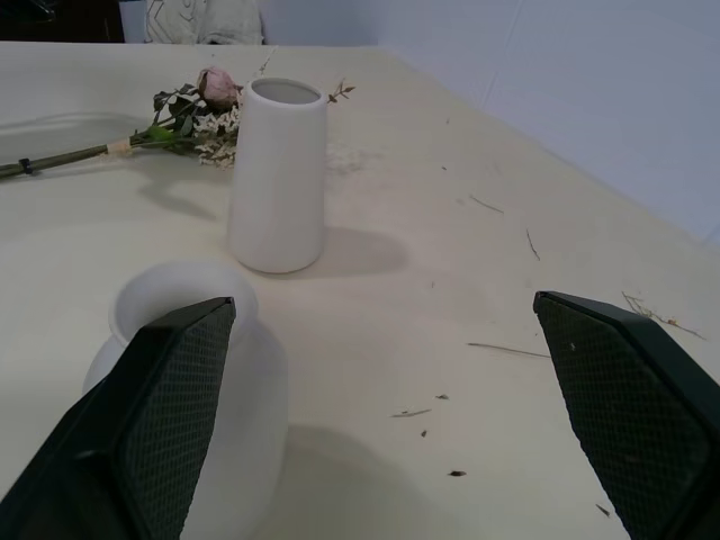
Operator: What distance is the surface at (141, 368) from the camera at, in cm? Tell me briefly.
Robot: The surface at (141, 368) lies at roughly 7 centimeters from the camera.
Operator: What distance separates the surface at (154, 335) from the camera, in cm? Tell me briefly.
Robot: The distance between the lens and the surface at (154, 335) is 7 centimeters.
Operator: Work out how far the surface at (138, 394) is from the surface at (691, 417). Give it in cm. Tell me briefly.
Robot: Measured in 3D, the distance from the surface at (138, 394) to the surface at (691, 417) is 8 centimeters.
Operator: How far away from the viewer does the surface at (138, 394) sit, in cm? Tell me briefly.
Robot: The distance between the lens and the surface at (138, 394) is 6 centimeters.
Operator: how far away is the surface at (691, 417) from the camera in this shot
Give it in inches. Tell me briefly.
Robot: Seen from the camera, the surface at (691, 417) lies at a depth of 2 inches.
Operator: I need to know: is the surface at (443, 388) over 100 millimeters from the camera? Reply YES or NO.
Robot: YES
